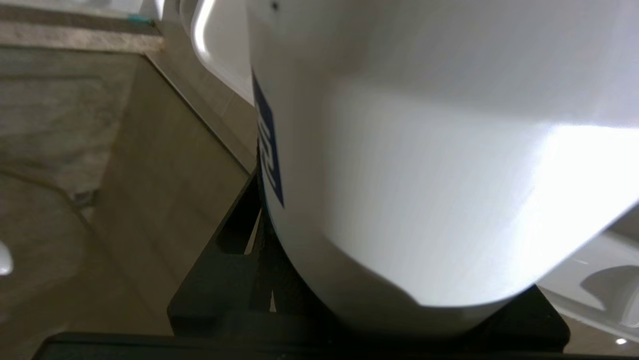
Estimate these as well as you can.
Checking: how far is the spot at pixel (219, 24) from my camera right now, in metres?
0.234 m

